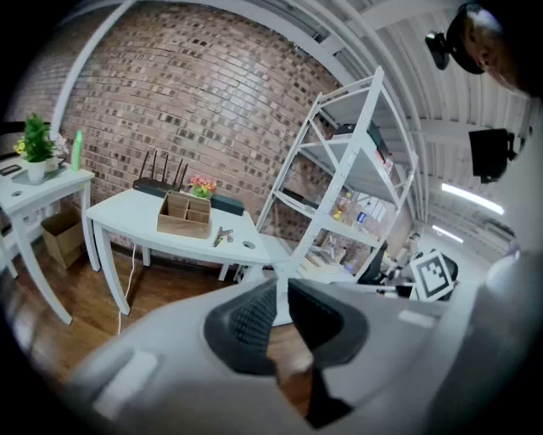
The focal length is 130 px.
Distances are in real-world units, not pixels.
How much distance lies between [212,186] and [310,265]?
72.2 cm

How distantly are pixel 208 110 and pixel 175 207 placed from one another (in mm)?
715

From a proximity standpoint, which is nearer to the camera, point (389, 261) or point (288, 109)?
point (288, 109)

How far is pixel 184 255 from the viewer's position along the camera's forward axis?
413 millimetres

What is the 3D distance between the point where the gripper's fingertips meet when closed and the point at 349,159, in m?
0.558

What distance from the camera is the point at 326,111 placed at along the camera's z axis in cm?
86.8

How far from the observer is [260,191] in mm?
1034

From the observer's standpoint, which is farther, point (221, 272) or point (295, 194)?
point (221, 272)

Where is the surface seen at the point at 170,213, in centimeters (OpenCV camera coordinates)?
(-43.3, -1.0, 45.3)

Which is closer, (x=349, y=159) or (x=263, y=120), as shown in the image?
(x=349, y=159)

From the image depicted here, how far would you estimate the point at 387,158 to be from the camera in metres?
0.613

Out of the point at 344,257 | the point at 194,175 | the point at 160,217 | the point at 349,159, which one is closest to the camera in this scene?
the point at 160,217

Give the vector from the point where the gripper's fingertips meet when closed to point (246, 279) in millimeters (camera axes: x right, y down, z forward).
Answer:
(-147, 267, 484)

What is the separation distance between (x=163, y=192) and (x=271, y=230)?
2.989ft

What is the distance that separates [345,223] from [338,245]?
1.042 meters

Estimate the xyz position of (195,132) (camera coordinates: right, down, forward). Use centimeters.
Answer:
(-53.3, -56.9, 69.6)

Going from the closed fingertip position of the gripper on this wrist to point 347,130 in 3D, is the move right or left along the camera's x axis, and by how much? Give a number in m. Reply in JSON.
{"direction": "right", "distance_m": 0.407}

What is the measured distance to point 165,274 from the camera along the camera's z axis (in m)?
0.860

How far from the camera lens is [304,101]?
33.17 inches

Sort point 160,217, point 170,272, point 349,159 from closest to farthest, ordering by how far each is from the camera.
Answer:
point 160,217 → point 349,159 → point 170,272

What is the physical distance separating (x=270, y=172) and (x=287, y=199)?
300mm

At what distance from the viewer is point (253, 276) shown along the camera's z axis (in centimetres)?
58.3

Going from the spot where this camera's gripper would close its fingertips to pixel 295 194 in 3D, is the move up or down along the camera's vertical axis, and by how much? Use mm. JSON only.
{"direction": "up", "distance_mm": 195}

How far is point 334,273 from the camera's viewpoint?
3.021 ft

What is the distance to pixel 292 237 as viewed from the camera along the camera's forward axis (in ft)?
4.428

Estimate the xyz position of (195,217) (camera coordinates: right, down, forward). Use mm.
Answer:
(-317, 8, 469)

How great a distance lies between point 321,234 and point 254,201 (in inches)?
36.70
